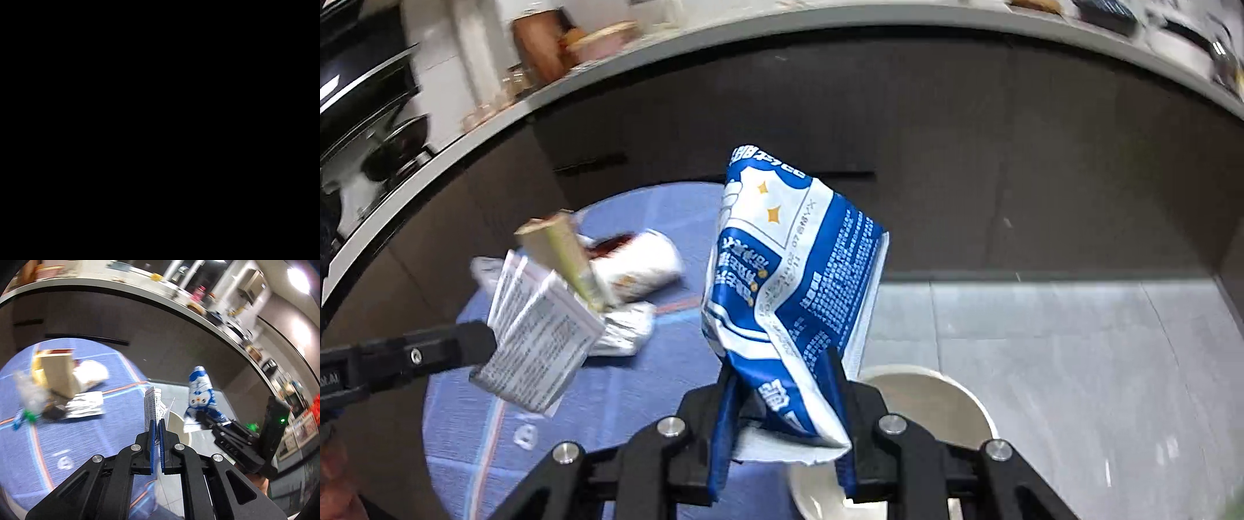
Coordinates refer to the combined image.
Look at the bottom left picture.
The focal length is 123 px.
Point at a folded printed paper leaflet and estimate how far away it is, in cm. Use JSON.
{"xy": [154, 403], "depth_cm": 13.3}
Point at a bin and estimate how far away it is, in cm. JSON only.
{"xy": [177, 423], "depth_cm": 49.5}
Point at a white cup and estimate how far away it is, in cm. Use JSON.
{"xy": [92, 374], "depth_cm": 25.0}
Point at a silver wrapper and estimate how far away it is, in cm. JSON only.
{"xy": [86, 406], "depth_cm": 22.9}
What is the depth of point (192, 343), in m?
0.959
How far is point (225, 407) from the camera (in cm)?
164.9
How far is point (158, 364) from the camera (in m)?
1.073
